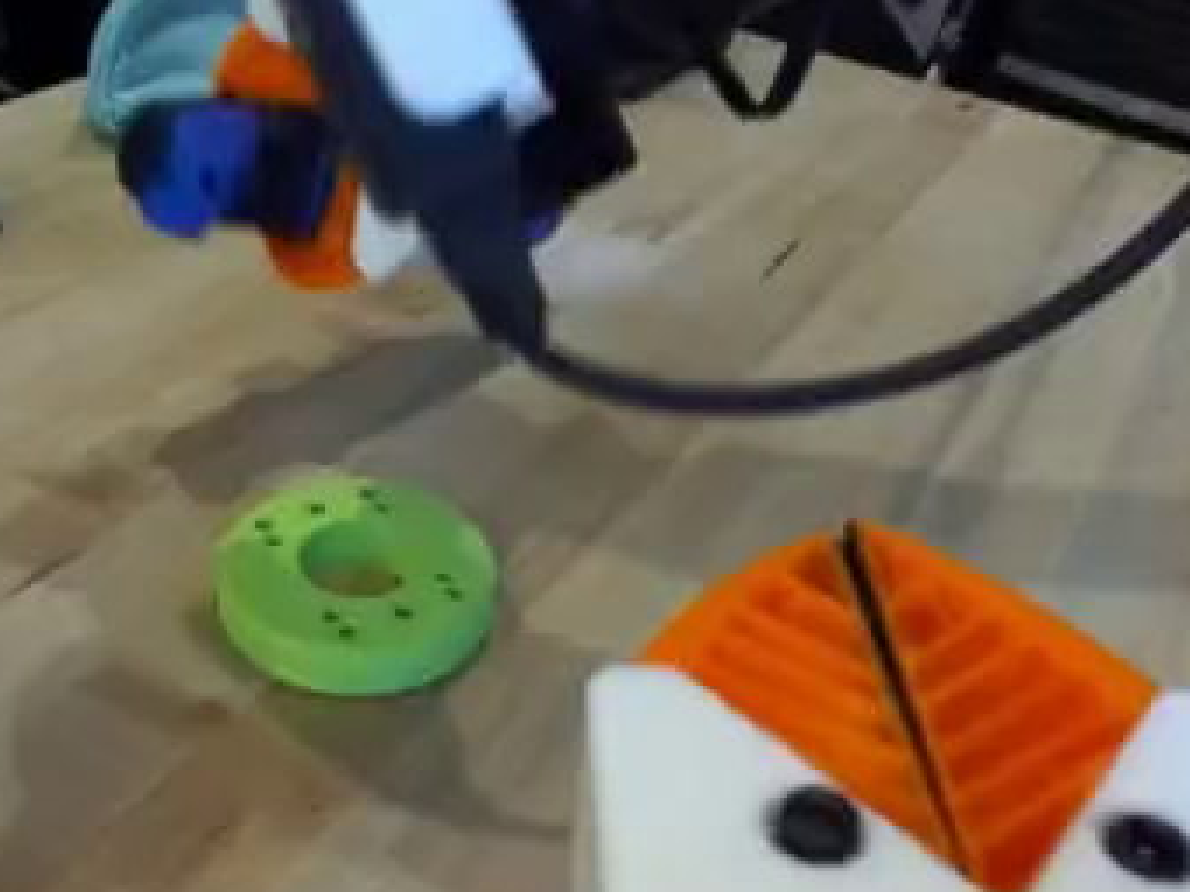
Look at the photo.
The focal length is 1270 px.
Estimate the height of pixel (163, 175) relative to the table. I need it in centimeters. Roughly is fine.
13

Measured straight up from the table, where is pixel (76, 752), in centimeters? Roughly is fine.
0

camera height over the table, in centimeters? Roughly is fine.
28

